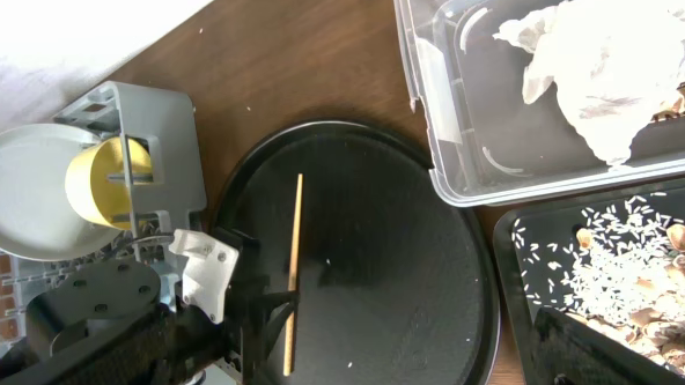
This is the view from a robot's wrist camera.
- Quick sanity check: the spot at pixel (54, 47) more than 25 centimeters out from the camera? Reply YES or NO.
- YES
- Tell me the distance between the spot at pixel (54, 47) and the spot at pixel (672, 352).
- about 77.6 centimeters
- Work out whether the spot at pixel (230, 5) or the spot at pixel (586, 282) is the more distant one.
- the spot at pixel (230, 5)
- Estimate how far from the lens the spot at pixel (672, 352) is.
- about 25.8 centimeters
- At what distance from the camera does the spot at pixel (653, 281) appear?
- about 26.8 centimeters
